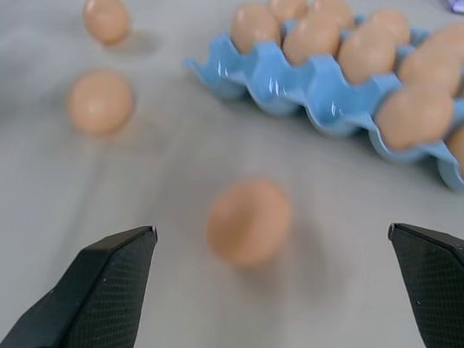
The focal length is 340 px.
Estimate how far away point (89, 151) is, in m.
0.24
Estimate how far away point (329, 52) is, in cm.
25.8
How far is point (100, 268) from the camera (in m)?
0.07
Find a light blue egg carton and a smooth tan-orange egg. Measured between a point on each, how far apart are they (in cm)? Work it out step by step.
Light blue egg carton: at (330, 100), depth ≈ 24.7 cm
Smooth tan-orange egg: at (101, 95), depth ≈ 22.8 cm
Offset in the image plane ≈ 15.7 cm
Depth offset = 24.7 - 22.8 = 1.9 cm
Total distance = √(offset in the image plane² + depth offset²) = √(15.7² + 1.9²) = 15.8 cm
